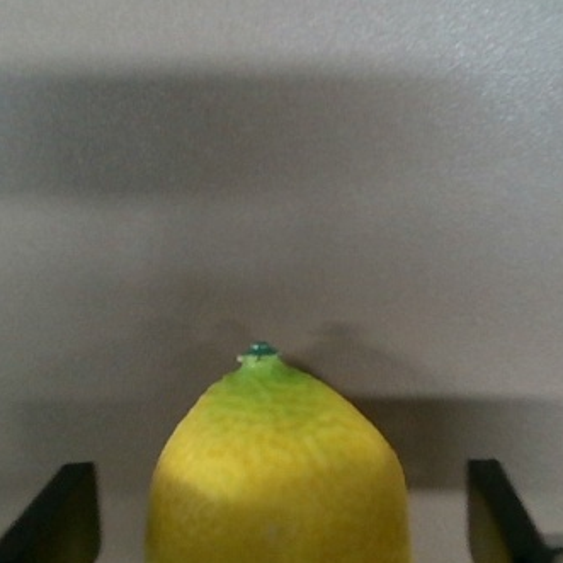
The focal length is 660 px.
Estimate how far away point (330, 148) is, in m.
0.155
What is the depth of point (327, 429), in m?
0.138
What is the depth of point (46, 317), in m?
0.169
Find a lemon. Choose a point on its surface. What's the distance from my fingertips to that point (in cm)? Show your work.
Where the fingertips would meet: at (284, 473), depth ≈ 16.4 cm
Lemon: at (276, 528), depth ≈ 12.3 cm
Forward = object depth − fingertip depth = 12.3 − 16.4 = -4.1 cm
Right of the fingertips ≈ 0.1 cm
Down from the fingertips ≈ -0.4 cm
Total distance = √(forward² + right² + down²) = √((-4.1)² + 0.1² + (-0.4)²) = 4.1 cm
